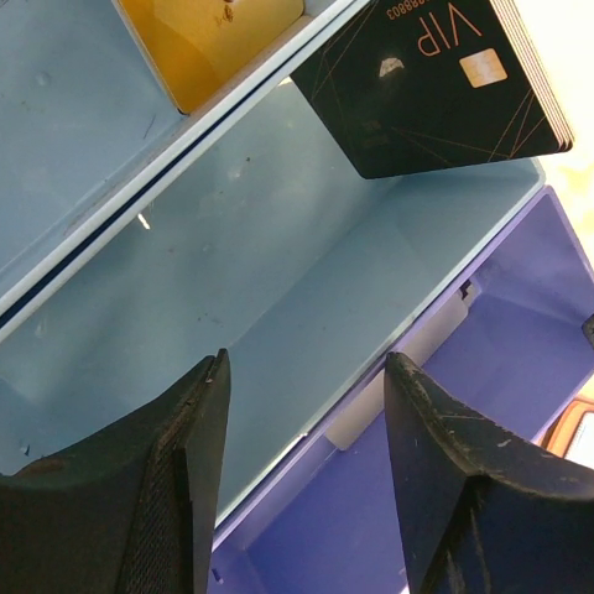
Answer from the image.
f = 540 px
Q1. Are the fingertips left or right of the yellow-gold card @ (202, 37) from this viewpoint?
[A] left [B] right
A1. [B]

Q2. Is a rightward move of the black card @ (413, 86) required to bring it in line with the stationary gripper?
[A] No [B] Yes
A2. [A]

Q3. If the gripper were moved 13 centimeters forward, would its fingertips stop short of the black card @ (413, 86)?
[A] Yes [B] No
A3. [B]

